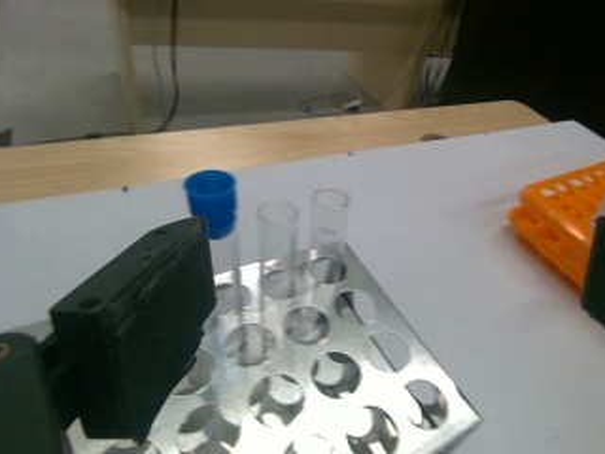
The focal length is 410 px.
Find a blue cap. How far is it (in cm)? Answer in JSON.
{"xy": [208, 184], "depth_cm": 13.5}
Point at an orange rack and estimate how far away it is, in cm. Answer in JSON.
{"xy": [551, 218], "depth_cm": 31.7}
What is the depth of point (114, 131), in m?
1.496
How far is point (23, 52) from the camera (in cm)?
179.2
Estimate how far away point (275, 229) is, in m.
0.150
